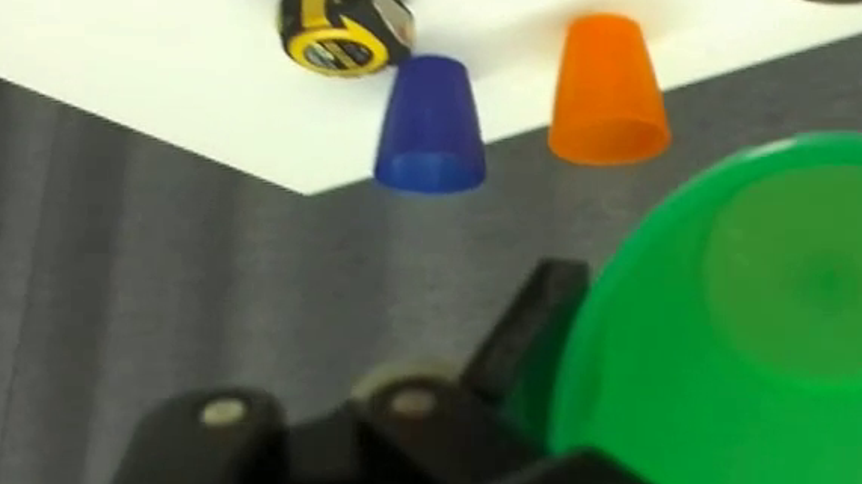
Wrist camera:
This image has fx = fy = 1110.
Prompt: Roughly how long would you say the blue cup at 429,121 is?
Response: About 9.5 centimetres.

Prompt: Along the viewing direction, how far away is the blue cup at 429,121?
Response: About 73.4 centimetres.

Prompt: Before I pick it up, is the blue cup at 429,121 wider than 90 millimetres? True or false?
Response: False.

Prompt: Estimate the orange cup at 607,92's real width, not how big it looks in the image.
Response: About 6.8 centimetres.

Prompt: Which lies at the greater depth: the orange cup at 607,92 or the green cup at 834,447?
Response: The orange cup.

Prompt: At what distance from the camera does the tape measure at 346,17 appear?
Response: About 62.6 centimetres.

